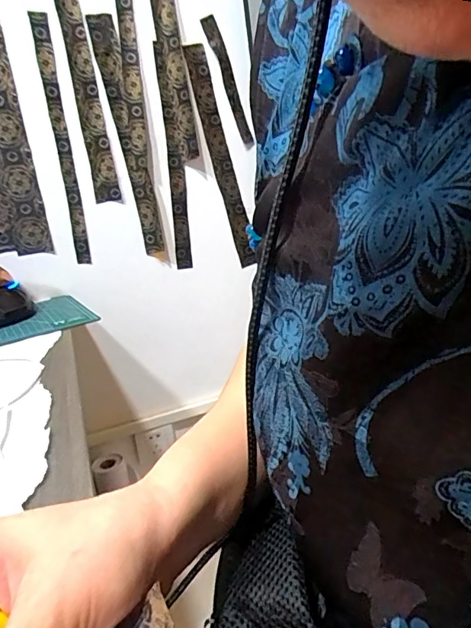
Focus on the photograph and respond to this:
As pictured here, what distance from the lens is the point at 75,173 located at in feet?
3.044

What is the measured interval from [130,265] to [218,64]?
45.4 cm

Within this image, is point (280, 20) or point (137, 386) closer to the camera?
point (280, 20)

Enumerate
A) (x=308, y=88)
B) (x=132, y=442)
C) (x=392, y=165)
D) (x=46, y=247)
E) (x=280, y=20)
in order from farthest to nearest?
(x=132, y=442) > (x=46, y=247) > (x=280, y=20) > (x=308, y=88) > (x=392, y=165)

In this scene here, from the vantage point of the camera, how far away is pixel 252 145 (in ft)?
3.377

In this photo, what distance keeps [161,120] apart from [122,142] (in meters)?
0.095

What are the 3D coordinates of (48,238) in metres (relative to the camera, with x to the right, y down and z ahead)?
(-0.361, -0.146, 0.937)

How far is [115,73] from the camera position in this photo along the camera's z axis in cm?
91.8

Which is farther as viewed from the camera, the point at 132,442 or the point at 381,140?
the point at 132,442

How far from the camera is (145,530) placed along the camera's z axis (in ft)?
0.698

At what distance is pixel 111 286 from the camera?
39.81 inches

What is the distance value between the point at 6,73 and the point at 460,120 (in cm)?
97.1

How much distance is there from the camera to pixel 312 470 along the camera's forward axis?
0.630ft

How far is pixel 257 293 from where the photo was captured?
21.6cm

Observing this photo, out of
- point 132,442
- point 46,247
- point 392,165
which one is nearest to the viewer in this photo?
point 392,165

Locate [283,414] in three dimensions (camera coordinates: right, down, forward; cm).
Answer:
(2.1, 4.3, 20.7)

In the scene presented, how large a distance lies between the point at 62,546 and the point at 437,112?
0.210 metres

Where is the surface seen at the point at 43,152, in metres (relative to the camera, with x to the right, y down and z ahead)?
(-0.359, -0.304, 0.905)

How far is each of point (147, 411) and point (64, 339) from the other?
430 mm

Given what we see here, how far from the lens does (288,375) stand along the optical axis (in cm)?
20.4

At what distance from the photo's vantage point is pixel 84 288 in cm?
98.3

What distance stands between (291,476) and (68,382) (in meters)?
0.388

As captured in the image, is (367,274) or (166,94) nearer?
(367,274)
